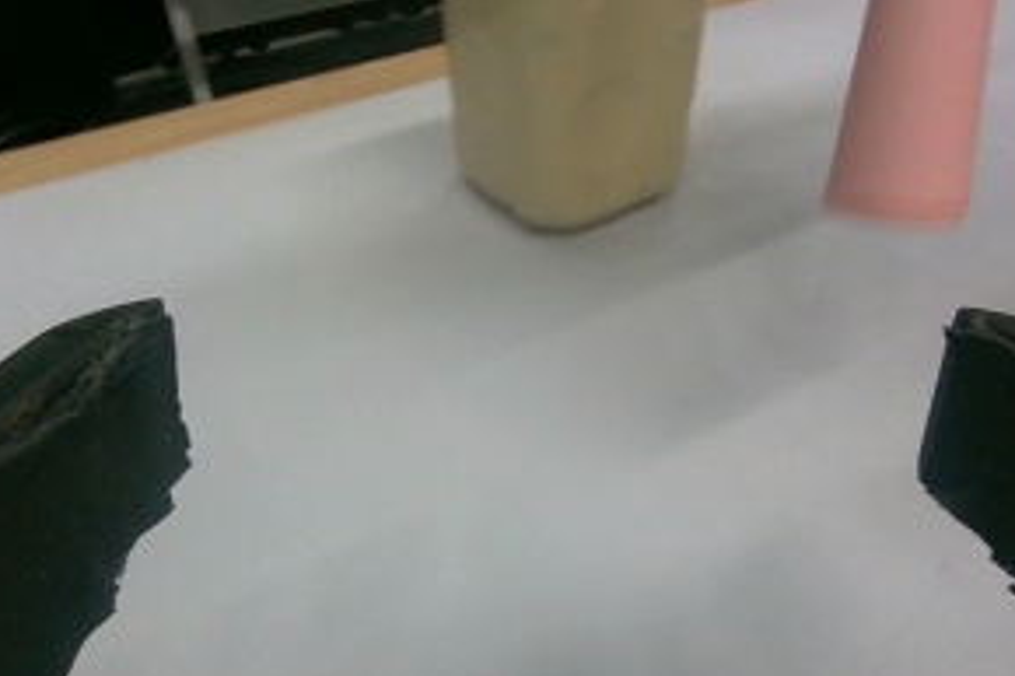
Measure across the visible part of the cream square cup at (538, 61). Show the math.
Actual size ≈ 9.7 cm
Opposite edges: (449, 61), (698, 61)
Apparent size = 698 - 449 = 249 px
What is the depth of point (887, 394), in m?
0.240
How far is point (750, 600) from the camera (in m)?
0.189
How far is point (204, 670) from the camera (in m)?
0.181
